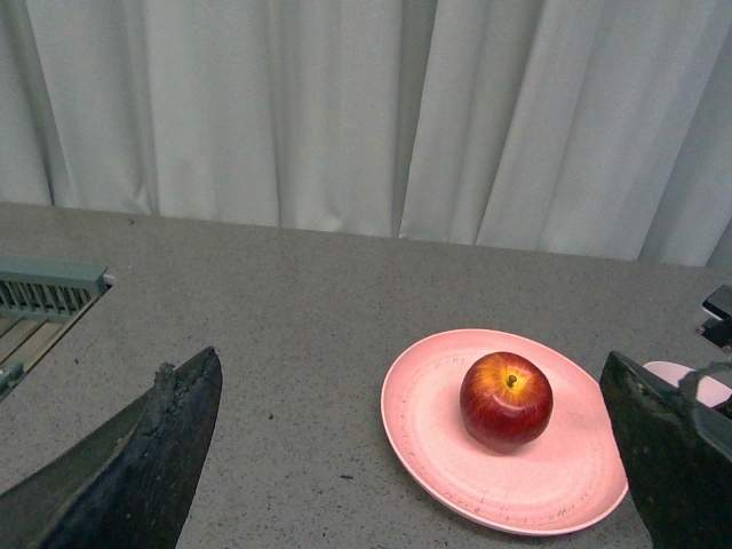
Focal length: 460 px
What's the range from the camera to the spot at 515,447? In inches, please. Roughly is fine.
15 in
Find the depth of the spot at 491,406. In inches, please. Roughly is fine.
15 in
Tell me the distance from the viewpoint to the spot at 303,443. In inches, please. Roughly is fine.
16 in
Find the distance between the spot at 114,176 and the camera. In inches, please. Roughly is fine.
30 in
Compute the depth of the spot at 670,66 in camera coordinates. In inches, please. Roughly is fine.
23 in
